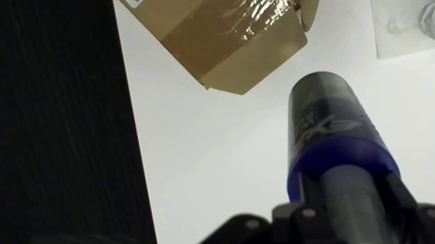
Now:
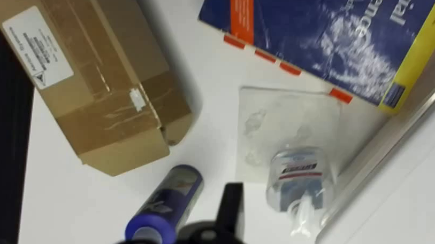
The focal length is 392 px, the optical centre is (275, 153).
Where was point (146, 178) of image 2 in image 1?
[270, 93]
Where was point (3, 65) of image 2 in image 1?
[31, 61]
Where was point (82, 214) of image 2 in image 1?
[208, 158]
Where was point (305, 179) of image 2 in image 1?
out of view
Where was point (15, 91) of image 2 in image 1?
[53, 84]
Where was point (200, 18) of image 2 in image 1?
out of view
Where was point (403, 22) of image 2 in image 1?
out of view
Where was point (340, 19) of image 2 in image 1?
out of view
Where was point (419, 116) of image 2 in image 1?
out of view
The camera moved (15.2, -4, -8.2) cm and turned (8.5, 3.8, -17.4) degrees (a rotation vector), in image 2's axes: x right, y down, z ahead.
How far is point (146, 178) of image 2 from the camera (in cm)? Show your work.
Match in image 1: (270, 93)
Lens distortion: small
Without the rotation = (270, 93) rotated by (-8.5, -3.8, 17.4) degrees = (254, 148)
Disparity in x = 254 − 146 = 108 px
Pixels from centre = 254 − 275 = -21 px
Depth = (focal length × move right − pixels from centre × move ahead) ÷ disparity = (392 × 15.2 − (-21) × (-8.2)) ÷ 108 = (5958.4 − 172.2) ÷ 108 = 5786.2 ÷ 108 = 53.6 cm
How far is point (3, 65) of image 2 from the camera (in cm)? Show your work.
Match in image 1: (31, 61)
Lens distortion: small
Without the rotation = (31, 61) rotated by (-8.5, -3.8, 17.4) degrees = (35, 45)
Disparity in x = 35 − 3 = 32 px
Pixels from centre = 35 − 275 = -240 px
Depth = (focal length × move right − pixels from centre × move ahead) ÷ disparity = (392 × 15.2 − (-240) × (-8.2)) ÷ 32 = (5958.4 − 1968) ÷ 32 = 3990.4 ÷ 32 = 124.7 cm
